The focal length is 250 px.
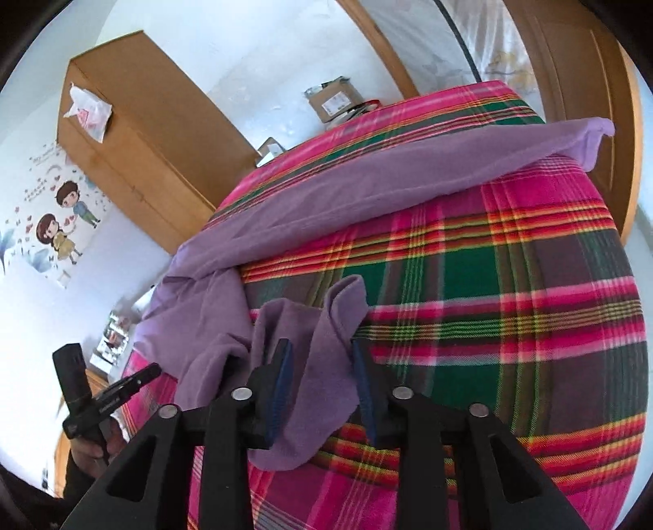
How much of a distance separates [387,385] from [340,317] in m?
0.065

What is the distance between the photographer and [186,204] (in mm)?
1149

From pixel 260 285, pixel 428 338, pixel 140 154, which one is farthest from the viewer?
pixel 140 154

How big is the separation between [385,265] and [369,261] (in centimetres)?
1.6

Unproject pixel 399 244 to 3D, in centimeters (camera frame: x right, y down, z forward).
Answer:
(6.0, -2.9, 19.6)

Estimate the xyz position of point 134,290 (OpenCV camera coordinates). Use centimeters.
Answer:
(-135.6, 6.6, 141.7)

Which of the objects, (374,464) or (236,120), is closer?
(374,464)

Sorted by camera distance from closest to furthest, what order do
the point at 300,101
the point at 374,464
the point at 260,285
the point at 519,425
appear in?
the point at 519,425, the point at 374,464, the point at 260,285, the point at 300,101

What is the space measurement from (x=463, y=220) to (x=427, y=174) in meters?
0.071

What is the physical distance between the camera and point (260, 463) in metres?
0.120

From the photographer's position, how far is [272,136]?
1333 millimetres

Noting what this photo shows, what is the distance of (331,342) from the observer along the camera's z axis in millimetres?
131

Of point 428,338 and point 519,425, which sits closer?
point 519,425

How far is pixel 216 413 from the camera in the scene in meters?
0.066

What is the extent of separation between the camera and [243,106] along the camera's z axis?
3.843 feet

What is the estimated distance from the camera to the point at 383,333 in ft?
0.519

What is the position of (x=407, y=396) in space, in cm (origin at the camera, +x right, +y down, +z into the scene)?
(2.8, 3.9, 7.6)

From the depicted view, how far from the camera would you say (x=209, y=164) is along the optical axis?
1.149 meters

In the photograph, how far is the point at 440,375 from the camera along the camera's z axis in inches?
4.74

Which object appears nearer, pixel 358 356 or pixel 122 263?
pixel 358 356

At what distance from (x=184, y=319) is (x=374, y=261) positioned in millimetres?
290

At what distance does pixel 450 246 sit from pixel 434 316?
0.057 m

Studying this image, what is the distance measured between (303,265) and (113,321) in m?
1.584
